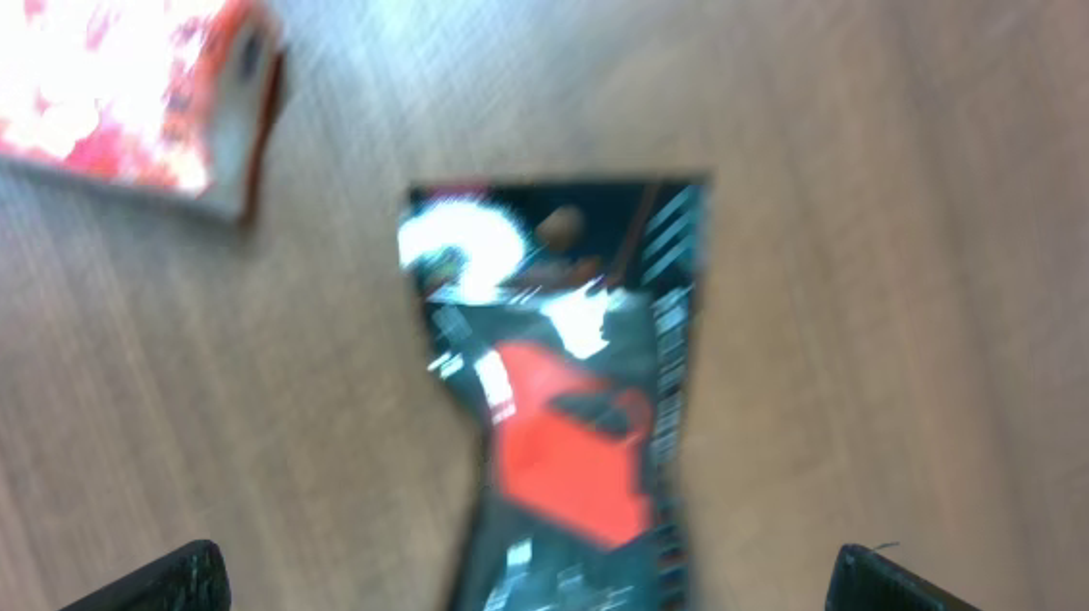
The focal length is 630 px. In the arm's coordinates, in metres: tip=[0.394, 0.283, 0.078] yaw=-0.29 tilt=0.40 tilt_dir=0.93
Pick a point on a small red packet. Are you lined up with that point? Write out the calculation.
Small red packet: at (112, 89)
Spot straight below the gripper: (490, 464)
Error right in the image ≈ -0.085 m
Error up in the image ≈ 0.088 m
Image right, in the arm's axes = (cos(yaw), sin(yaw)) = (cos(-0.29), sin(-0.29)) = (0.958, -0.286)
Image up, in the arm's axes = (-sin(yaw), cos(yaw)) = (0.286, 0.958)
Move = error right * image right + error up * image up = -0.085 * (0.958, -0.286) + 0.088 * (0.286, 0.958) = (-0.056, 0.109) m
Goal = tip + move = (0.394, 0.283) + (-0.056, 0.109) = (0.338, 0.392) m
Distance to move = sqrt((-0.056)^2 + 0.109^2) = 0.123 m
Lined up (within 0.02 m)? 0.123 >= 0.02, so no
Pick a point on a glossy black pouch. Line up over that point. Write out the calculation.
Glossy black pouch: at (554, 266)
Spot straight below the gripper: (490, 464)
Error right in the image ≈ 0.017 m
Error up in the image ≈ 0.052 m
Image right, in the arm's axes = (cos(yaw), sin(yaw)) = (cos(-0.29), sin(-0.29)) = (0.958, -0.286)
Image up, in the arm's axes = (-sin(yaw), cos(yaw)) = (0.286, 0.958)
Move = error right * image right + error up * image up = 0.017 * (0.958, -0.286) + 0.052 * (0.286, 0.958) = (0.031, 0.045) m
Goal = tip + move = (0.394, 0.283) + (0.031, 0.045) = (0.425, 0.328) m
Distance to move = sqrt(0.031^2 + 0.045^2) = 0.055 m
Lined up to begin with (within 0.02 m)? 0.055 >= 0.02, so no
